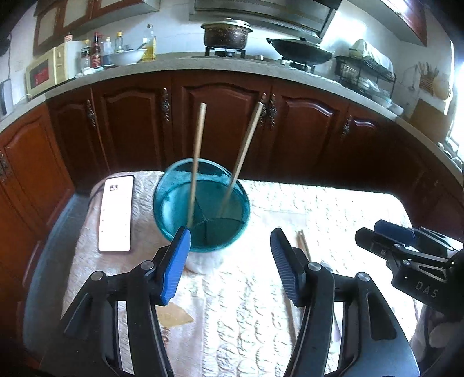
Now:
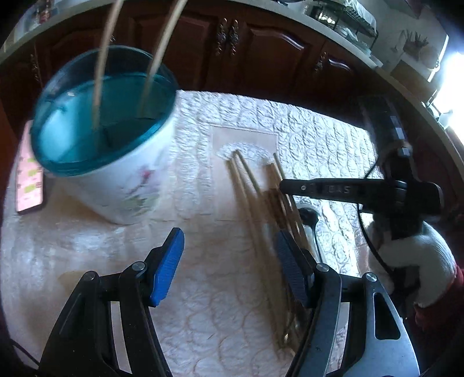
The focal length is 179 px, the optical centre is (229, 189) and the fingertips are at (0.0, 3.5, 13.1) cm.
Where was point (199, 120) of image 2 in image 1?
[253, 205]
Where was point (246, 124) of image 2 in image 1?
[285, 207]
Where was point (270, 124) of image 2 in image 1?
[303, 206]
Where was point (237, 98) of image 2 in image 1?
[280, 186]
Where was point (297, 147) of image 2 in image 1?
[321, 221]
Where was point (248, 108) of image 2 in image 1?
[287, 195]
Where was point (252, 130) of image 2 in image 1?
[290, 212]
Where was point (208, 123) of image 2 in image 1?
[259, 207]
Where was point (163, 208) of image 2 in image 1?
[228, 265]
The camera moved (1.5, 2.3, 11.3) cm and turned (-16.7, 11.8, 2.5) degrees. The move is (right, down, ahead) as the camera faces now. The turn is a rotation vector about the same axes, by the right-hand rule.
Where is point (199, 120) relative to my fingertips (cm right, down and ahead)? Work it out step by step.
Match in image 1: (253, 205)
Lens distortion: too large to triangulate
Depth by eye ≈ 22.5 cm
Right of the camera ≈ -4.0 cm
Down from the camera ≈ -9.3 cm
Offset = (right, down, depth) - fingertips = (-4.0, -9.3, 22.5) - (0.0, 3.5, 13.1) = (-4.0, -12.8, 9.4) cm
Is that point where the fingertips would close? no
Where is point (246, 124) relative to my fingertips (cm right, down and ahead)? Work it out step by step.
Match in image 1: (285, 207)
Lens distortion: too large to triangulate
Depth by eye ≈ 24.1 cm
Right of the camera ≈ 2.4 cm
Down from the camera ≈ -9.2 cm
Offset = (right, down, depth) - fingertips = (2.4, -9.2, 24.1) - (0.0, 3.5, 13.1) = (2.4, -12.7, 11.0) cm
Is that point where the fingertips would close? no
